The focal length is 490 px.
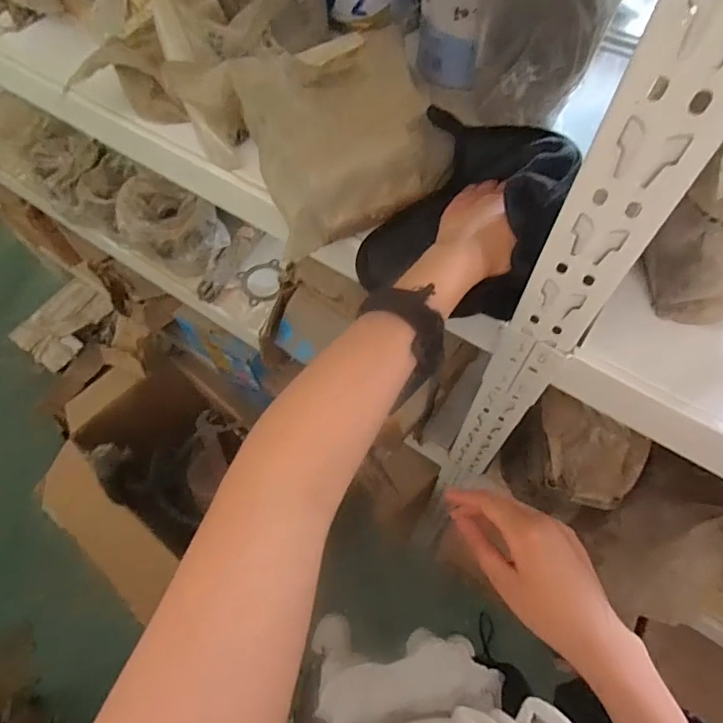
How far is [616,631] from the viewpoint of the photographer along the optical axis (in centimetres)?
32.4

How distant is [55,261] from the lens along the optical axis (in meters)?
1.329

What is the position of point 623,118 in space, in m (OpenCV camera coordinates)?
(0.118, -0.109, 0.221)

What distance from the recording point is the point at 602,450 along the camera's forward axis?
0.535m

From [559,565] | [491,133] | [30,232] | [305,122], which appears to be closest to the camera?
[559,565]

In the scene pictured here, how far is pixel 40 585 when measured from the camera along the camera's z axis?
142.3 centimetres

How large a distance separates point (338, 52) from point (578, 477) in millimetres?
488

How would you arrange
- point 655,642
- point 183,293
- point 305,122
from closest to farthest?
point 305,122
point 655,642
point 183,293

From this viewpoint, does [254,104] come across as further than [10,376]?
No

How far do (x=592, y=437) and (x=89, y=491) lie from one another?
3.454 ft

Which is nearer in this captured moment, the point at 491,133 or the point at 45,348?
the point at 491,133

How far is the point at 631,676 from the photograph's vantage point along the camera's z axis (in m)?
0.309

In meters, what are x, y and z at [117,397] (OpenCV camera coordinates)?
(-0.572, 0.084, 1.154)

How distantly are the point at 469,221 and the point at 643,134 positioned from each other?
17.7 cm

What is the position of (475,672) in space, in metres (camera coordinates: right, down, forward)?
(0.097, 0.266, 0.420)

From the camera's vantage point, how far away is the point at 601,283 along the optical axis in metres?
0.304

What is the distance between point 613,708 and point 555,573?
0.267ft

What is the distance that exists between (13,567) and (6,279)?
3.784 ft

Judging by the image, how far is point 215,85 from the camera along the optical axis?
1.340 feet

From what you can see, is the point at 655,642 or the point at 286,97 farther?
the point at 655,642

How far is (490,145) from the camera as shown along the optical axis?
0.434 metres

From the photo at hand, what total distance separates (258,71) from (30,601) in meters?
1.593

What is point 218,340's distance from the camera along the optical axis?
87.7 centimetres
